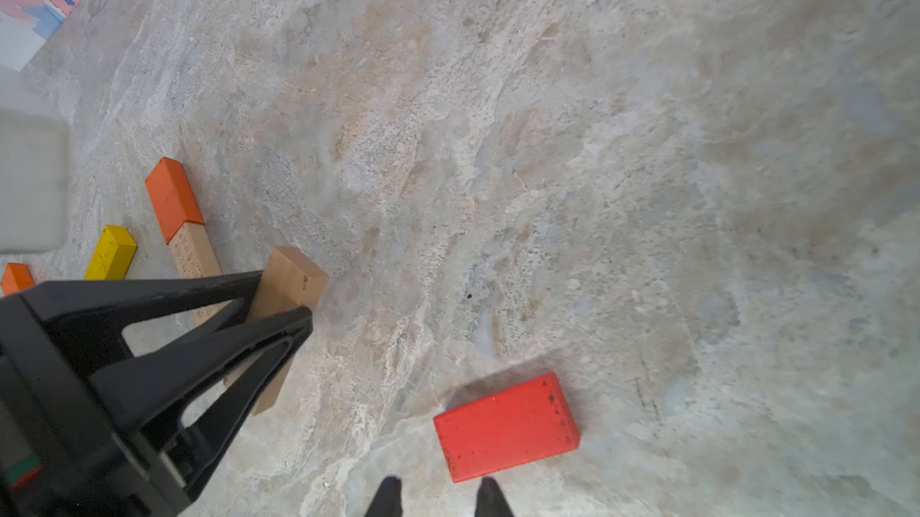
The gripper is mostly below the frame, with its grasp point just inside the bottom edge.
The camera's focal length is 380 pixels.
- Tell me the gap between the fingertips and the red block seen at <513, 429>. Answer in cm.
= 8.0
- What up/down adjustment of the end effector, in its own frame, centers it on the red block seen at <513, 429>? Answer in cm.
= 4.2 down
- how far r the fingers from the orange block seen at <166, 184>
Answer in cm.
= 31.3
